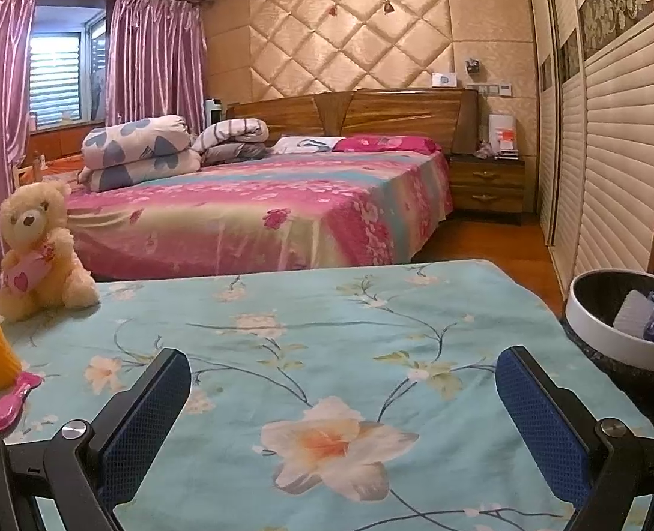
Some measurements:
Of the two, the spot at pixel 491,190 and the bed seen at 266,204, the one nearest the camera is the bed seen at 266,204.
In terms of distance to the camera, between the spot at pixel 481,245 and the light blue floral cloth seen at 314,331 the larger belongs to the spot at pixel 481,245.
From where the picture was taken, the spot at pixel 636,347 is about 25 cm away.
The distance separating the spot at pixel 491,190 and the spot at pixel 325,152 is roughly 93 cm.
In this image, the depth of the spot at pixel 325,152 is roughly 202 cm.
